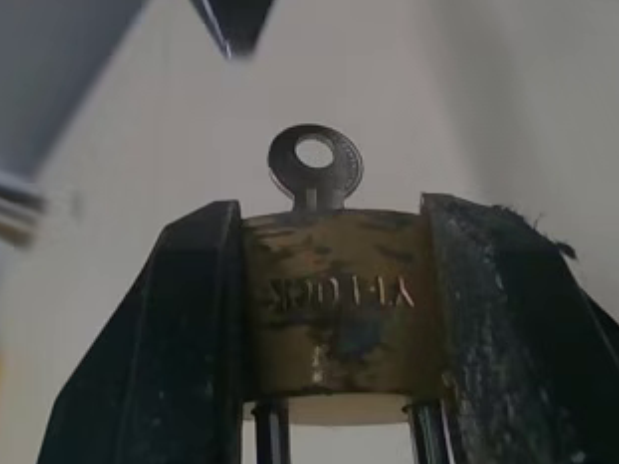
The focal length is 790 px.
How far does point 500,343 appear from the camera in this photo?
72 millimetres

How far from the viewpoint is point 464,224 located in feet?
0.28

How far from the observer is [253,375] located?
0.282 ft

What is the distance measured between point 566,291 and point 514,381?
0.035ft

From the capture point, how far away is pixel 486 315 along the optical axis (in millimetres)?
75

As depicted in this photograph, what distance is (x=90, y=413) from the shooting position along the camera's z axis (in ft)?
0.21

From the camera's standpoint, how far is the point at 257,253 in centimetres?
9.1

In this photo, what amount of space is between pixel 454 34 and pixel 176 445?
0.683 feet

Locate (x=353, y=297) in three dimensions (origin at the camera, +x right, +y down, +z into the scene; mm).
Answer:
(5, 7, 87)

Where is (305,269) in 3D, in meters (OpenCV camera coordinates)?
(-0.001, 0.004, 0.089)

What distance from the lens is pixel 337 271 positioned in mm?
89

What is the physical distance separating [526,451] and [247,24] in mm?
100

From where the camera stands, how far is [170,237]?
8.6cm

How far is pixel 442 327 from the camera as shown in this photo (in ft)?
0.29

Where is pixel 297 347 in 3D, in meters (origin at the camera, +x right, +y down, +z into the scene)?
(-0.001, 0.012, 0.086)

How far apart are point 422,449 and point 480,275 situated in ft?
0.08
